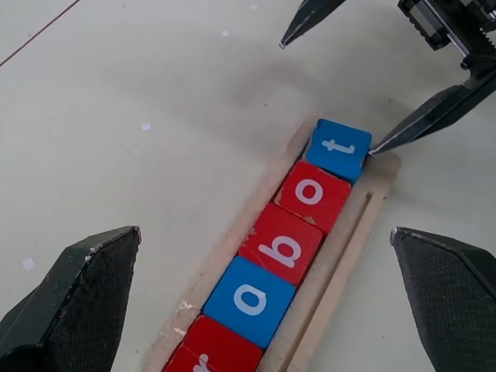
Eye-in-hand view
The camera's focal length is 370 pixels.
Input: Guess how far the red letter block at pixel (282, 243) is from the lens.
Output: Approx. 6.6 inches.
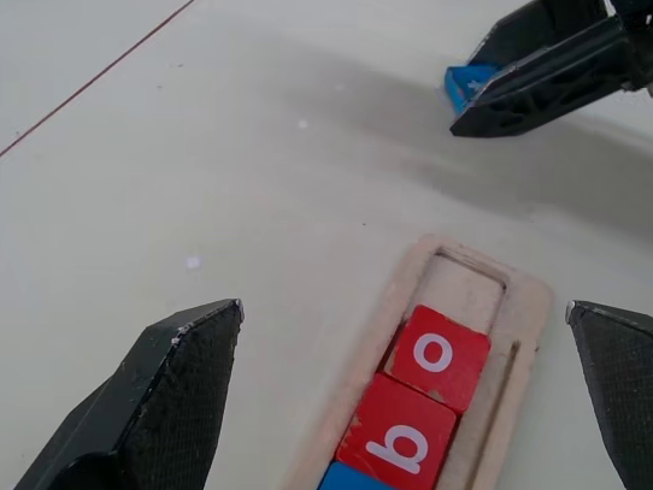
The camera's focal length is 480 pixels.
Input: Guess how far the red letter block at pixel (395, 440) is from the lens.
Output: Approx. 5.8 inches.
